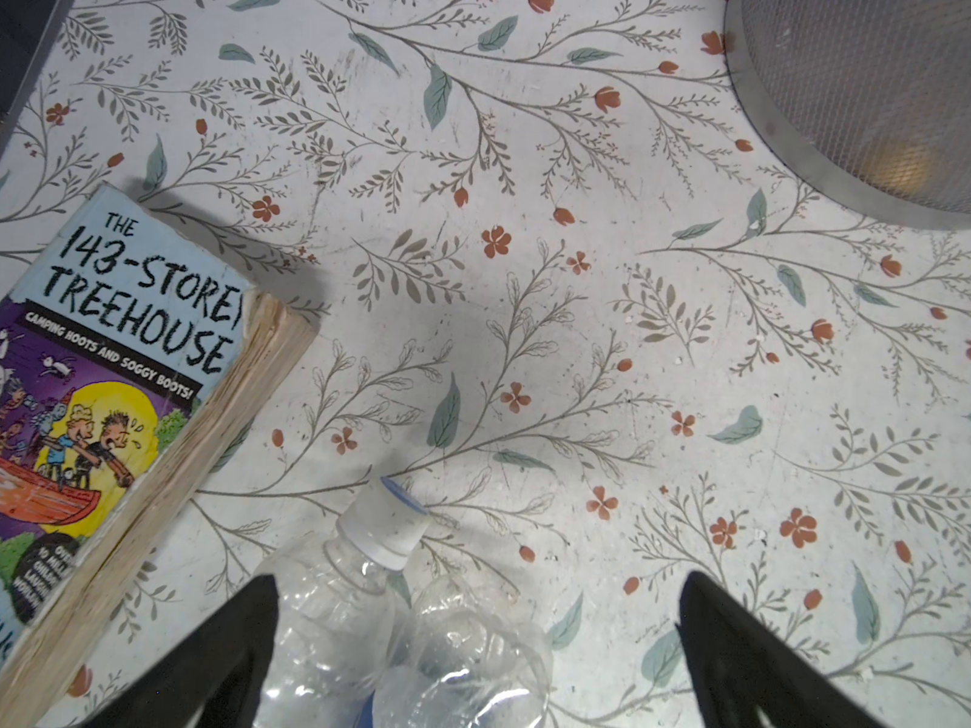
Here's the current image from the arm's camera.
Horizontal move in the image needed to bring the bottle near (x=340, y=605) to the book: left.
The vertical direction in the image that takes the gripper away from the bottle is up.
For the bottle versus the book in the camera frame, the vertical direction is down.
